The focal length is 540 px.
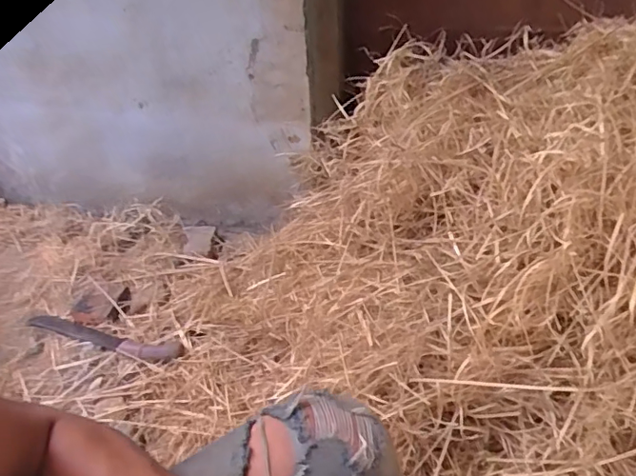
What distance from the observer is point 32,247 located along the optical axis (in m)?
1.422

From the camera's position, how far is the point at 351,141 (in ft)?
3.601

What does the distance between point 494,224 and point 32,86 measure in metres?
1.159

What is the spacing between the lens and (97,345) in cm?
112.4

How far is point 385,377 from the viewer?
0.771 metres

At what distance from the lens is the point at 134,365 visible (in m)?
1.073

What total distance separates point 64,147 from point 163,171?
280 millimetres

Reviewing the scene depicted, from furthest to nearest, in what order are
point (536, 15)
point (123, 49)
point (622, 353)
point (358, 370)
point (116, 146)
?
point (116, 146), point (123, 49), point (536, 15), point (358, 370), point (622, 353)

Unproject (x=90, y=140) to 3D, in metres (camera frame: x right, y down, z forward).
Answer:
(-0.578, -0.248, 1.384)

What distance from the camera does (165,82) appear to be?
1203mm

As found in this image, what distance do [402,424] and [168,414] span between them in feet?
1.513

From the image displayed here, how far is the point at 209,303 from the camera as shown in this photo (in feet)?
3.644

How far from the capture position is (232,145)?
1.277 metres

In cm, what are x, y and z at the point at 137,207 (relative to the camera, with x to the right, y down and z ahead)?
(-47.1, -8.1, 142.0)

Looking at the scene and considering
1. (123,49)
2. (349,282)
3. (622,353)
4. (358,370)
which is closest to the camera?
(622,353)

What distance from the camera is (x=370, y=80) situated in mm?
1046

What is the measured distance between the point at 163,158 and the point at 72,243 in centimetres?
30.1

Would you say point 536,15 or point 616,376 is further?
point 536,15

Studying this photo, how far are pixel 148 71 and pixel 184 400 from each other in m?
0.701

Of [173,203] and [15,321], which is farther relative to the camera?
[173,203]

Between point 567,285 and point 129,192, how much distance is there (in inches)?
45.47

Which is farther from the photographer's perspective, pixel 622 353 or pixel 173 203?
pixel 173 203

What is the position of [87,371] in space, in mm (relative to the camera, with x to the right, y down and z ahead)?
(-464, 269, 1093)
